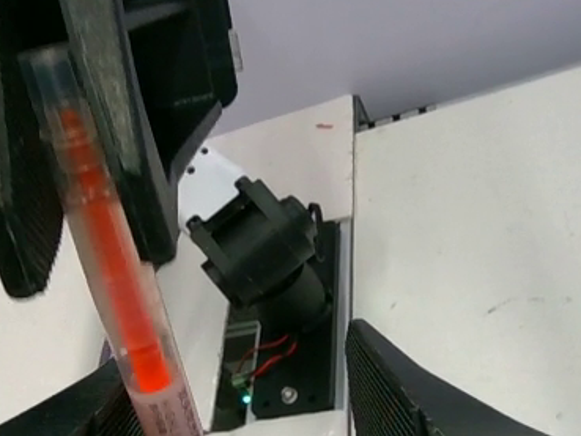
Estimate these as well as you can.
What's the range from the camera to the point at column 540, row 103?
60.8 centimeters or so.
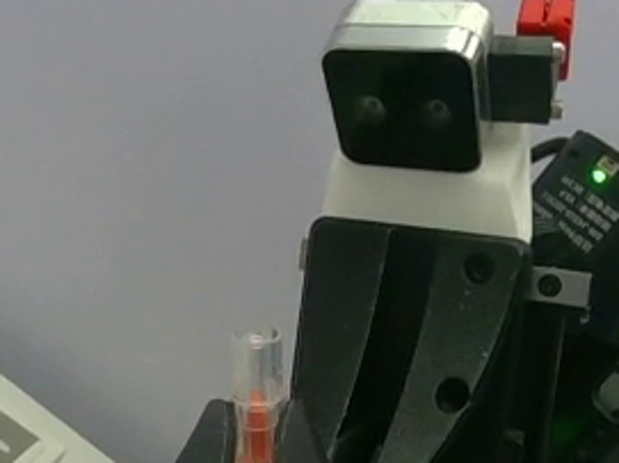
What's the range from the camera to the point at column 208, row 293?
81.3 centimeters or so.
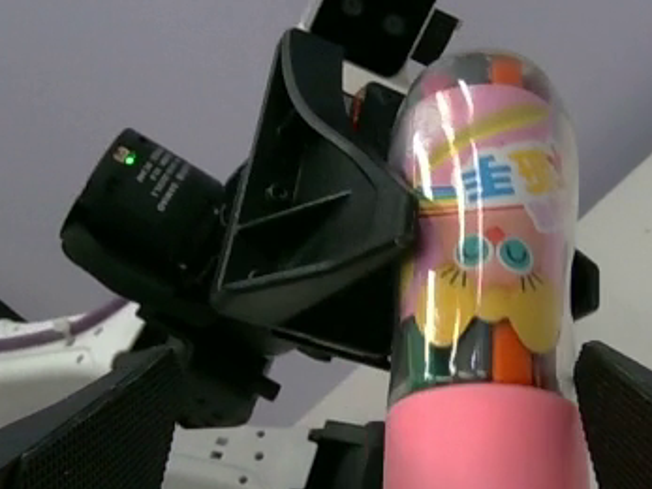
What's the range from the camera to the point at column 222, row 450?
49.9 centimeters or so.
